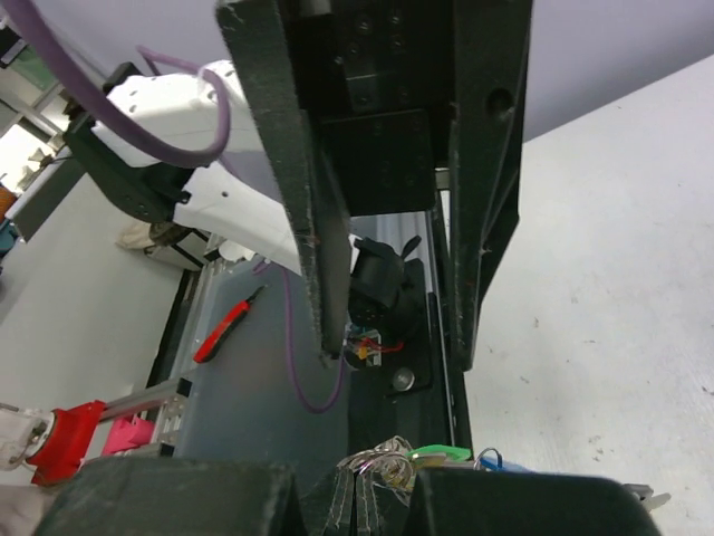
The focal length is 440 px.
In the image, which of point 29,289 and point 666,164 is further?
point 29,289

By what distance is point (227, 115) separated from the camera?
11.67 inches

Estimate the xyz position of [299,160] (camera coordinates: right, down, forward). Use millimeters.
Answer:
(-17, -33, 136)

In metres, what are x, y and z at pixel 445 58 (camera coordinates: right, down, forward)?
(0.029, -0.066, 0.139)

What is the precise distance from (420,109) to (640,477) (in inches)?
14.60

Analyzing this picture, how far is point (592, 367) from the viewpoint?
422 mm

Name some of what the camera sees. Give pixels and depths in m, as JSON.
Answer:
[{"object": "green key", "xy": [441, 453], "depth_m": 0.450}]

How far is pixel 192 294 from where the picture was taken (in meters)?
2.33

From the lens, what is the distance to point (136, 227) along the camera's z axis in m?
2.21

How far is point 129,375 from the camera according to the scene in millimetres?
2037

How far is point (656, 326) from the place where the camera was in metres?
0.41

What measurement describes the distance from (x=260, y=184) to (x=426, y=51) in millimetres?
734

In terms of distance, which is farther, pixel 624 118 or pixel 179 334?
pixel 179 334

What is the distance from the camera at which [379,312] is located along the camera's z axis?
1.692 feet

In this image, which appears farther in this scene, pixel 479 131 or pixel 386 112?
pixel 386 112

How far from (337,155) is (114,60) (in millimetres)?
589

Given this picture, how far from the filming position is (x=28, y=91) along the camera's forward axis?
82.48 inches

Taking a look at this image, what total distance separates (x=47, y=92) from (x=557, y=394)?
259.5 cm
